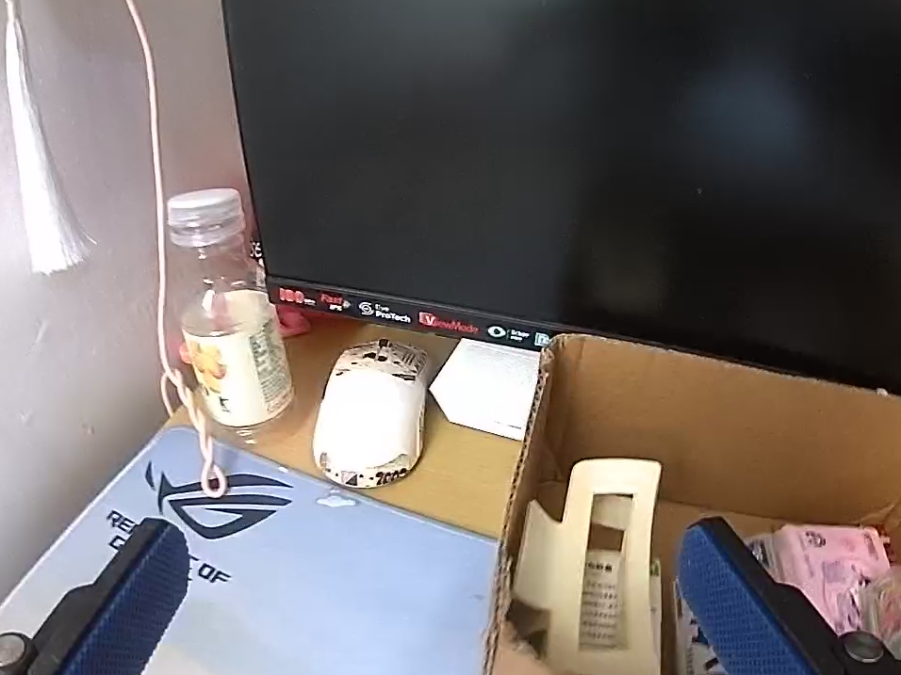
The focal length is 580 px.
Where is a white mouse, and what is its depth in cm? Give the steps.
Pixel: (366, 439)
Edges: (320, 408), (423, 418)
Size in the image = sqrt((423 - 320)**2 + (418 - 408)**2) = 103 px
Actual size ~ 6.0 cm
Depth = focal length * actual size / size in the image = 580 * 6.0 / 103 = 33.8 cm
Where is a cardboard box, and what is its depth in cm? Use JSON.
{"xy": [753, 447], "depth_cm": 25.7}
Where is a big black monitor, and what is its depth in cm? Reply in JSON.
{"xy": [795, 56], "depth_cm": 15.4}
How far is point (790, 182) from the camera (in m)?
0.185
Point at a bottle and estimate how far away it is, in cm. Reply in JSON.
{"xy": [230, 324], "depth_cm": 30.1}
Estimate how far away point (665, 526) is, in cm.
28.9
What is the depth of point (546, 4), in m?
0.173
